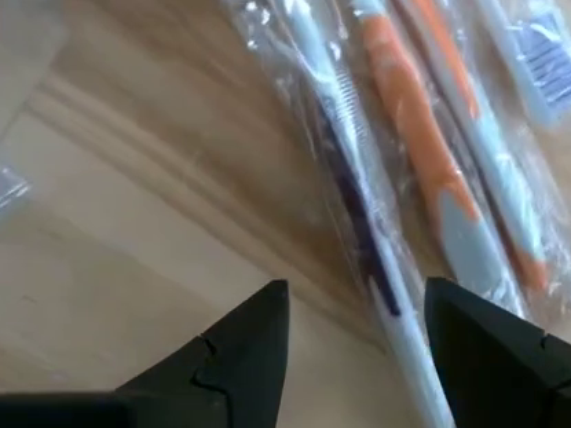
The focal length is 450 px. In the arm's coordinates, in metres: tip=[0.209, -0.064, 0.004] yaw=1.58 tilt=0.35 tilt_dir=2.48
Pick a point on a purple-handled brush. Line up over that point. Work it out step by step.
Purple-handled brush: at (358, 215)
Where the gripper would land: (341, 273)
Gap right in the picture: about 0.002 m
Gap up in the picture: about 0.018 m
Picture right, in the arm's axes = (cos(yaw), sin(yaw)) = (cos(1.58), sin(1.58)) = (-0.009, 1.000)
Picture up, in the arm's axes = (-sin(yaw), cos(yaw)) = (-1.000, -0.009)
Move = gap right * picture right + gap up * picture up = 0.002 * (-0.009, 1.000) + 0.018 * (-1.000, -0.009) = (-0.018, 0.002) m
Target = tip + move = (0.209, -0.064) + (-0.018, 0.002) = (0.191, -0.062) m
Length of the move = sqrt((-0.018)^2 + 0.002^2) = 0.018 m
Lined up to begin with (within 0.02 m)? 0.018 < 0.02, so yes
